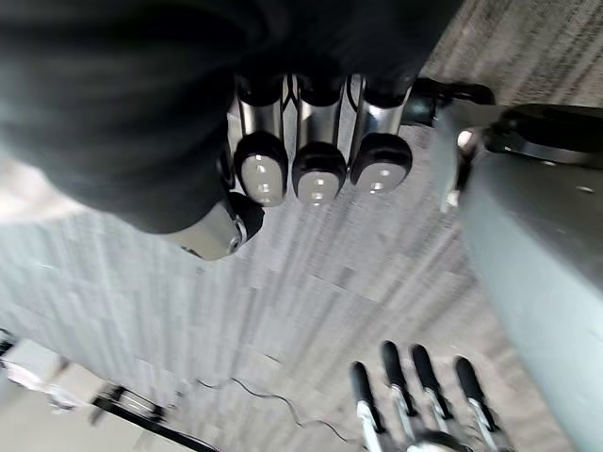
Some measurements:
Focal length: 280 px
[request] What distance is the spot at pixel <426, 288> from the camera at? (Unit: cm) Just the number.
[reply] 79.0
[request] depth from camera for the spot at pixel <258, 362>
(Unit: cm) Just the number.
[reply] 121.0
[request] Is the spot at pixel <496, 436> more remote from the camera than the spot at pixel <228, 306>? True or false?
[reply] False.
[request] Work out how far the spot at pixel <139, 359> is from the spot at pixel <426, 288>. (Unit: cm) Just the number.
[reply] 145.9
[request] Tell me the distance between the camera and the spot at pixel <408, 92>. (Unit: cm) Just the number.
[reply] 8.8
